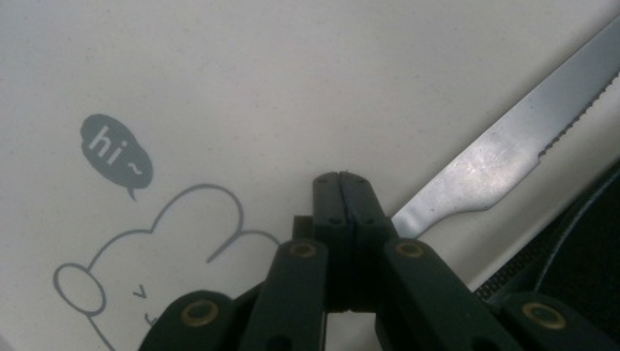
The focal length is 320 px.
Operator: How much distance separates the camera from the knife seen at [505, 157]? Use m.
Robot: About 0.108 metres.
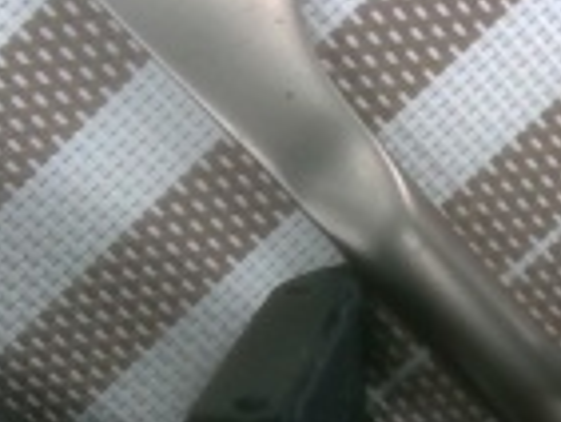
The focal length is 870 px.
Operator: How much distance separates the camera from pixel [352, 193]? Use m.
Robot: About 0.103 metres.
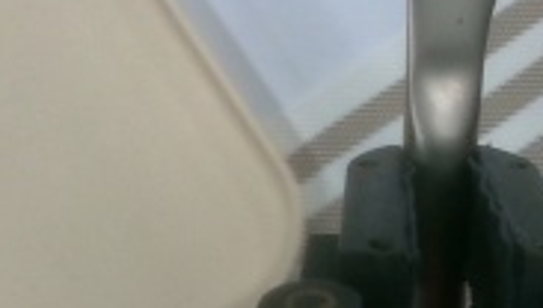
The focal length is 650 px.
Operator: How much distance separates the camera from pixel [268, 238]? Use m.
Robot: About 0.223 metres.
